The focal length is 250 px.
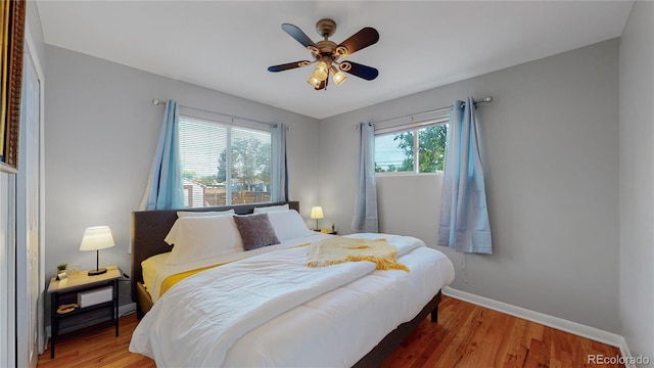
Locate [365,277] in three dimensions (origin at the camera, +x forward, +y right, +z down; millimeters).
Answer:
(1709, 260, 633)

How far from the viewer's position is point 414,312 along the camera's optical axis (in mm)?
1762

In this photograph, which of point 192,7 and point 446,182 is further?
point 446,182

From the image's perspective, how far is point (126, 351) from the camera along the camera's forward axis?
6.50 ft

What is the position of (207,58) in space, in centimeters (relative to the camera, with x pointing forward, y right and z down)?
(241, -114, -120)

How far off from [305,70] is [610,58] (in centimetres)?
265

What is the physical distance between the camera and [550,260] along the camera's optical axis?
237cm

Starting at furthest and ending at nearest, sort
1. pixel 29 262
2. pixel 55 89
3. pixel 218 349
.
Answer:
pixel 55 89 > pixel 29 262 > pixel 218 349

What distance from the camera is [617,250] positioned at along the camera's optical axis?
2.08 metres

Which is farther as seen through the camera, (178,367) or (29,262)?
(29,262)

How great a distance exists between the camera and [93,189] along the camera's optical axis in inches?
93.5

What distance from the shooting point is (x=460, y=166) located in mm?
2783

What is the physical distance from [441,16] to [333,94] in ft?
5.64

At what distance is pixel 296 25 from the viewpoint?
1.93 m

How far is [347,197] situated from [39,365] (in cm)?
346

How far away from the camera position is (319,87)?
205 cm

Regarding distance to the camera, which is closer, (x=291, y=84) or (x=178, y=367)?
(x=178, y=367)

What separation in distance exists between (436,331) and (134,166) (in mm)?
3337

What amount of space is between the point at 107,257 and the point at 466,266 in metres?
3.74

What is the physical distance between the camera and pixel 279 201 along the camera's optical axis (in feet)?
12.4

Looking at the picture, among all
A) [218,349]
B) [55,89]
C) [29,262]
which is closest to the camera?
[218,349]

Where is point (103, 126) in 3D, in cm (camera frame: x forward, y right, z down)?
(243, -215, -56)

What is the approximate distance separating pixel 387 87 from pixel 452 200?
61.3 inches
